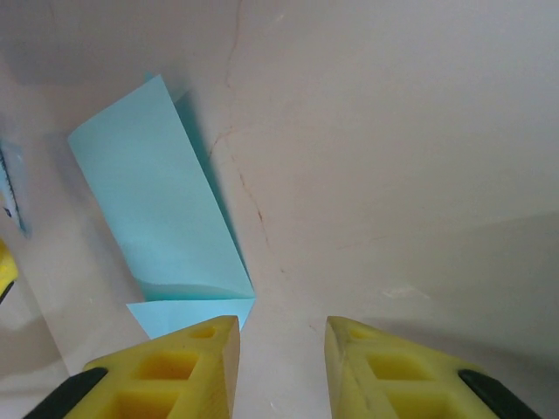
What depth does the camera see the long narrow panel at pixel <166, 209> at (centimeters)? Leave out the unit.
17.6
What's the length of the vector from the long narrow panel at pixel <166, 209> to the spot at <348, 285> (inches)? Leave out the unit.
4.1
